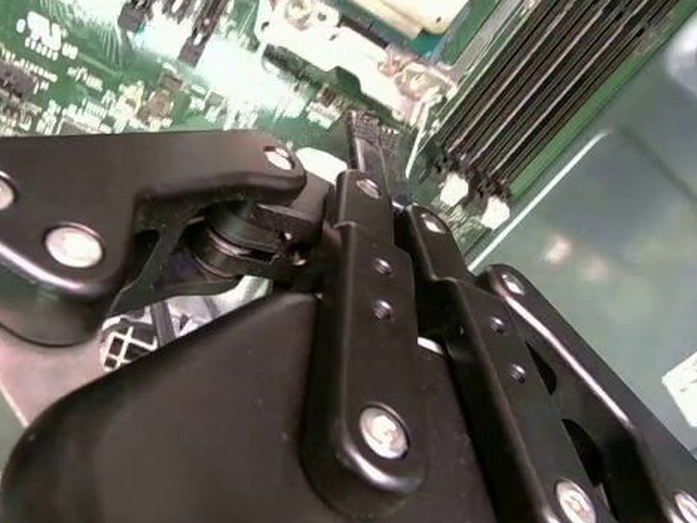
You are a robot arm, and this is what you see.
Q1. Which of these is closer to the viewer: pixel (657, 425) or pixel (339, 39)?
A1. Pixel (657, 425)

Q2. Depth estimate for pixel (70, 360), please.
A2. 7 cm

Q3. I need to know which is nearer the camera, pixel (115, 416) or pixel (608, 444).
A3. Pixel (115, 416)

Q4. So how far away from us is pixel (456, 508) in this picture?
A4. 7 cm

